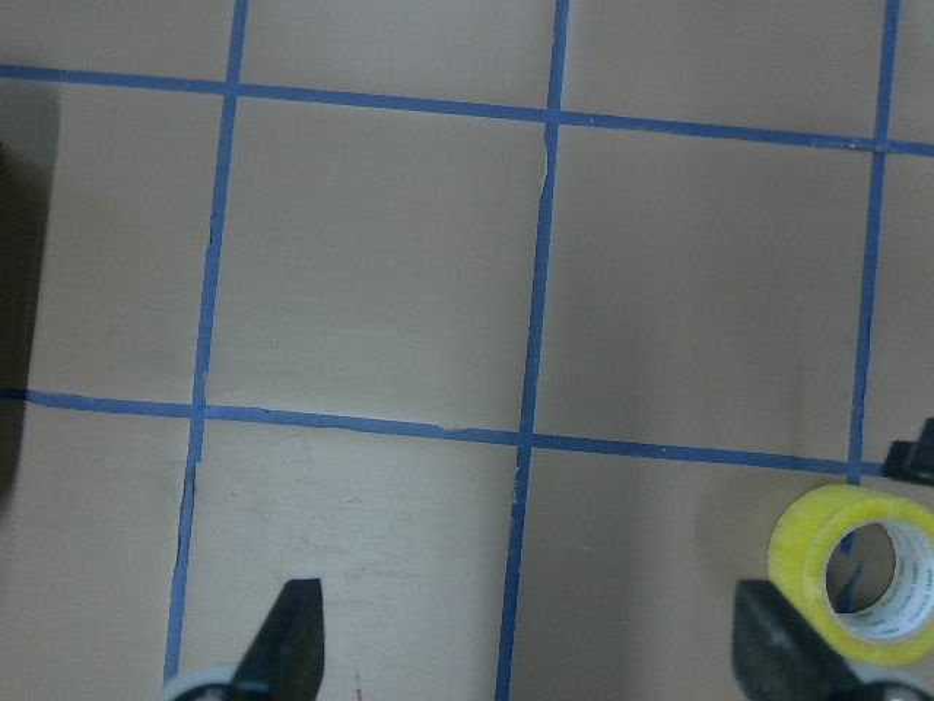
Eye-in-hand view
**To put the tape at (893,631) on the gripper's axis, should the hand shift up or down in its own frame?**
down

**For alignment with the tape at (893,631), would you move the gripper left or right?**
right

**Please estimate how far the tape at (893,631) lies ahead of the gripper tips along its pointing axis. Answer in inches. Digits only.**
11.1

